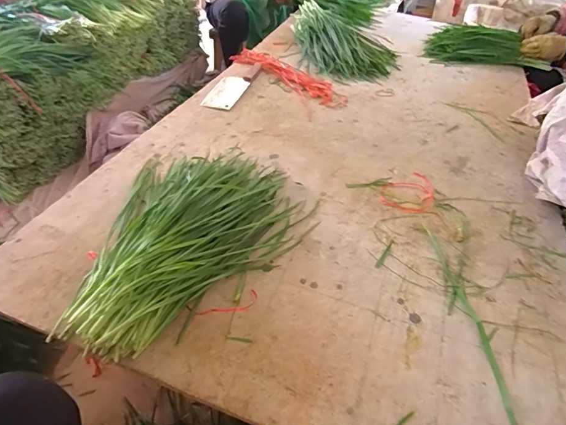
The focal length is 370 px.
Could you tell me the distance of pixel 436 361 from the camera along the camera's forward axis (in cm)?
51.4

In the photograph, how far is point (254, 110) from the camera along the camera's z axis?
39.67 inches

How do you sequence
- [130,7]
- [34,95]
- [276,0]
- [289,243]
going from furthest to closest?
[276,0], [130,7], [34,95], [289,243]

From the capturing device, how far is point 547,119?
0.740 metres

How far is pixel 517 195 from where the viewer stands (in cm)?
78.5

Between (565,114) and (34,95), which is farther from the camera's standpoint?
(34,95)

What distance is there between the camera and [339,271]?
0.623 meters

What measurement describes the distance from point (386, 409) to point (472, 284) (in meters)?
0.265

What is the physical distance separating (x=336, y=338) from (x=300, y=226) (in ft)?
0.742

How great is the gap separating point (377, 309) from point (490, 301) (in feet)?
0.614

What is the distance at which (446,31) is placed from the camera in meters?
1.331

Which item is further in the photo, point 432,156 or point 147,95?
point 147,95

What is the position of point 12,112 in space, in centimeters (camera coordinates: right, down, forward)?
(-80.0, -29.5, 109.9)

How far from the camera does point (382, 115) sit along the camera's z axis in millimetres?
1025

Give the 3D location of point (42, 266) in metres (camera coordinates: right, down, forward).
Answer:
(-0.383, 0.086, 0.593)

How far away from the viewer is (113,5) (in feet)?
4.886

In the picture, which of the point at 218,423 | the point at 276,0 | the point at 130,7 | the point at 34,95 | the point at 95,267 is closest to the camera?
the point at 95,267

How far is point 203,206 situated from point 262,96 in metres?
0.544

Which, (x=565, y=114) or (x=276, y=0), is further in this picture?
(x=276, y=0)

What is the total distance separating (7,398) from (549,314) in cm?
72.7

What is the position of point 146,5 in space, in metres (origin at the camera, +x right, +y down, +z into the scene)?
(-0.559, -0.847, 1.530)

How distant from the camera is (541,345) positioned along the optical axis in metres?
0.538

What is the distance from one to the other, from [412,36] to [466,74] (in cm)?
40.6
